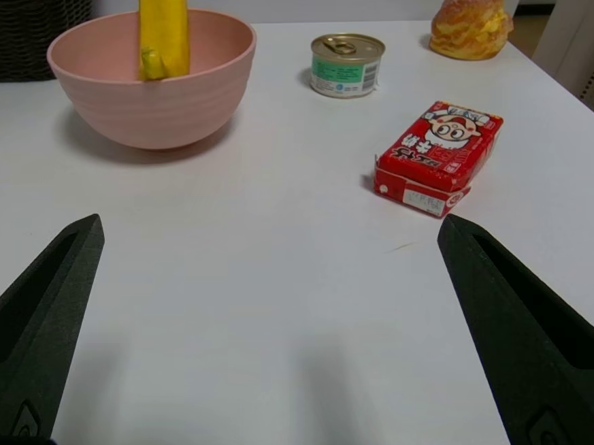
the bowl at [160, 114] distance from the green can at [347, 53] = 19.6 cm
the green can aperture needed = 5.8 cm
depth to the bowl = 29.7 cm
